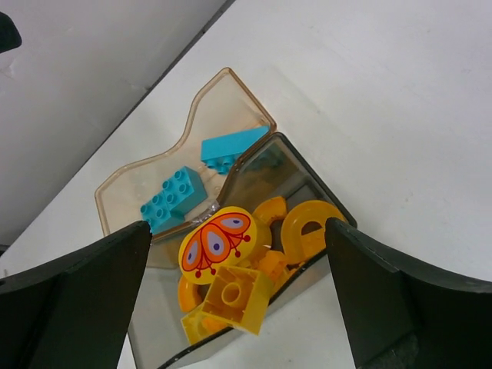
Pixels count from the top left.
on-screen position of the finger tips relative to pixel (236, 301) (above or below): above
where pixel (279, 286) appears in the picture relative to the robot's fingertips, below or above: below
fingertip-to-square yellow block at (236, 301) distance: 5 centimeters
